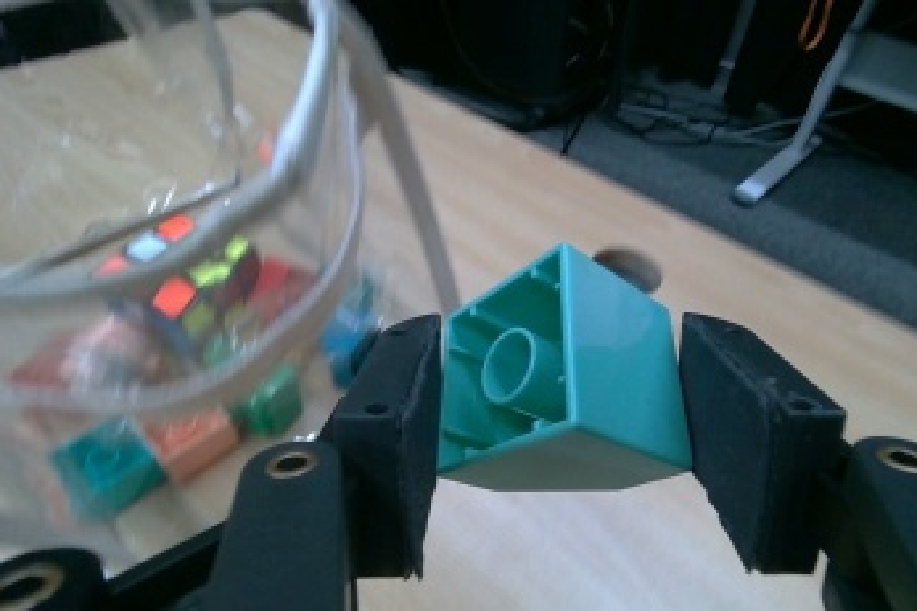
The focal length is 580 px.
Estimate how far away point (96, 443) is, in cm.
25.3
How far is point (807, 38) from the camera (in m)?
1.33
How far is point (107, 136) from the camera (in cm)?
45.7
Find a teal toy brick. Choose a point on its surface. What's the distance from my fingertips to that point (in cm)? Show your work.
Where the fingertips would meet: pixel (557, 351), depth ≈ 11.2 cm
Teal toy brick: pixel (107, 461), depth ≈ 25.0 cm
Ahead = object depth − fingertip depth = 25.0 − 11.2 = 13.8 cm
Right of the fingertips ≈ -18.6 cm
Down from the fingertips ≈ 5.7 cm
Straight-line distance = √(ahead² + right² + down²) = √(13.8² + (-18.6)² + 5.7²) = 23.9 cm
